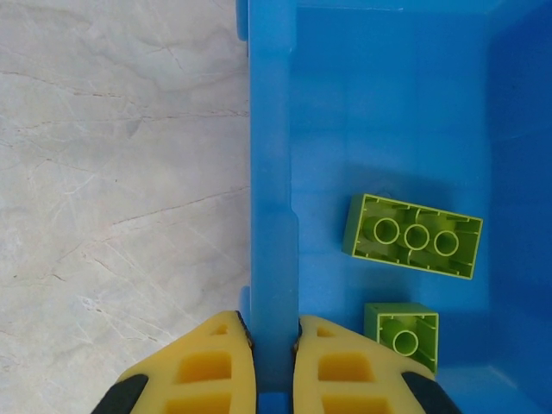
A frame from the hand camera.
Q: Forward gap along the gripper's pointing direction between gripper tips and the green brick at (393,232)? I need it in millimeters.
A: Around 78 millimeters.
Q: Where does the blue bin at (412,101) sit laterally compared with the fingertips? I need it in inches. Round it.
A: 3 inches right.
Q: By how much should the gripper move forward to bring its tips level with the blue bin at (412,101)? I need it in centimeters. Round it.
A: Around 13 centimeters.
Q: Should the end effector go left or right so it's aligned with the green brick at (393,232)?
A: Right.
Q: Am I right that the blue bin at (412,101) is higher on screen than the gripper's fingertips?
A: Yes.
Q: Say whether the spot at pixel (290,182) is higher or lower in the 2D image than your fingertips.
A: Higher.
